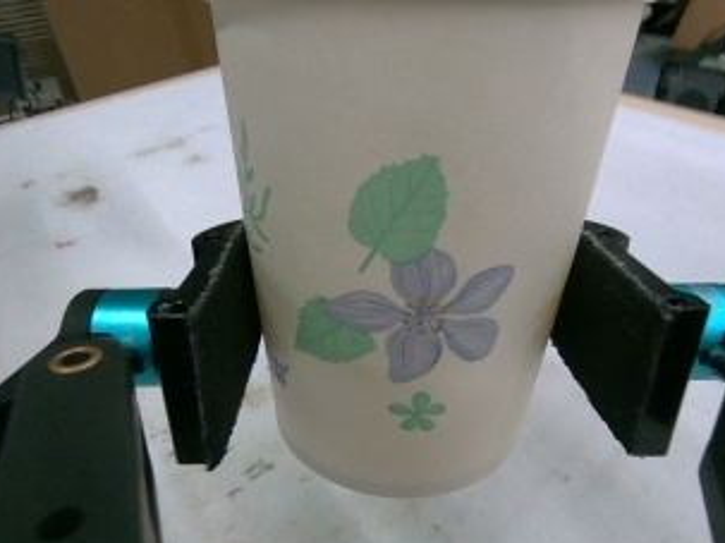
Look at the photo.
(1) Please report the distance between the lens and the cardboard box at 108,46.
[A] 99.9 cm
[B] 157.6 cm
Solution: [B] 157.6 cm
